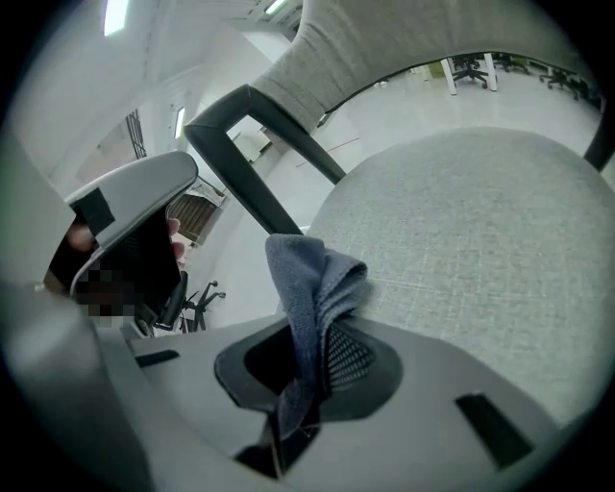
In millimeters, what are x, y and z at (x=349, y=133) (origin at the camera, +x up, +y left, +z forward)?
(1263, -421, 1401)

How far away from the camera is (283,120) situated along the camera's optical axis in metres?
0.161

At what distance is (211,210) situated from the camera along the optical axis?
355.1cm

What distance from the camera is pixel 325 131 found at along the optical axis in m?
1.952

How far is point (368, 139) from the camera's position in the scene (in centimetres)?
109.8

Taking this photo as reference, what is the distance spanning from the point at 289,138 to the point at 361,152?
116.9cm

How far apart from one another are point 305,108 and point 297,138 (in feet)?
0.162

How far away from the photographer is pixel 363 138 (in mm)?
1150

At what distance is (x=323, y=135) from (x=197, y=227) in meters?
3.811

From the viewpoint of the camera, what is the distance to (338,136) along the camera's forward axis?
1516mm

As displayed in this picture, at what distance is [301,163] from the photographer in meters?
1.786

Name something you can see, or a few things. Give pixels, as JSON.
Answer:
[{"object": "cloth", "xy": [312, 298]}, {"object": "seat", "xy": [480, 231]}]

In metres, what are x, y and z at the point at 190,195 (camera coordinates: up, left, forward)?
(1.636, 4.149, 3.969)

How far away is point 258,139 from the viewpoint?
2933 millimetres

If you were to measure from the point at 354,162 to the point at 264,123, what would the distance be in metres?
1.099
